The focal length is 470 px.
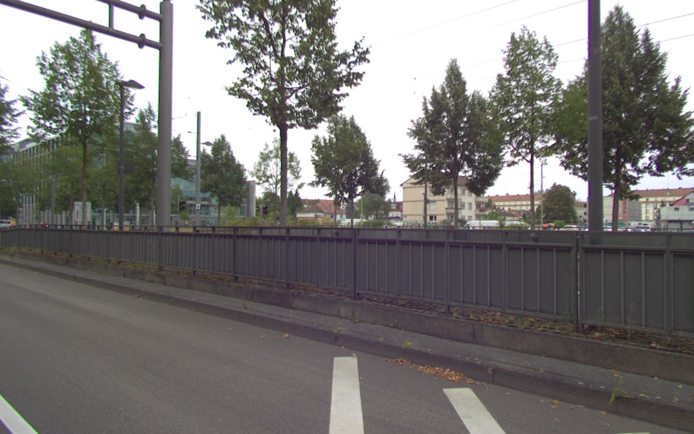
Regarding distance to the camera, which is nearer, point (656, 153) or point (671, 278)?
point (671, 278)

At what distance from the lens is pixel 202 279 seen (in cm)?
879

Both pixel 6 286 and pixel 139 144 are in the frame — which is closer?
pixel 6 286

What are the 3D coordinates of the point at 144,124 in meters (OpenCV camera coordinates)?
(-14.91, -6.65, 34.66)

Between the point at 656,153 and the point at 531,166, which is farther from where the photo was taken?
the point at 656,153

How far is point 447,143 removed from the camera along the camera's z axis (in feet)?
99.1

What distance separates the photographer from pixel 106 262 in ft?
39.3

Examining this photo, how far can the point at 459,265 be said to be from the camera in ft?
16.9

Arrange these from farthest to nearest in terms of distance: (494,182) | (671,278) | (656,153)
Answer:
1. (494,182)
2. (656,153)
3. (671,278)

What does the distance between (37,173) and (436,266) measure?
63252 millimetres

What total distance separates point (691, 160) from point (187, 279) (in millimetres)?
25964

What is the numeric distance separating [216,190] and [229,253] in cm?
4458

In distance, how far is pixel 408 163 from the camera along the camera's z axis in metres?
32.8

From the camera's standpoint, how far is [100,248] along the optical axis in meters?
12.3

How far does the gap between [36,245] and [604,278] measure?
17.8m

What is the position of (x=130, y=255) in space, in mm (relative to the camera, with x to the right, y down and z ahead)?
(-5070, 869, 11046)

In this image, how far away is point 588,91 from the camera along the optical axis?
431 cm

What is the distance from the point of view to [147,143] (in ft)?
114

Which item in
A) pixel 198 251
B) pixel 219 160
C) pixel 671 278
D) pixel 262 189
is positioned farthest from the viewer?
pixel 219 160

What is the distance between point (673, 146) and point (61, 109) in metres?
27.1

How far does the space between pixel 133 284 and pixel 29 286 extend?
307 cm

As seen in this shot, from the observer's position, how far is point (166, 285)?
9.45m

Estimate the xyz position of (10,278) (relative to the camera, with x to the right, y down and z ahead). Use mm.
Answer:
(-9063, 1606, 12825)
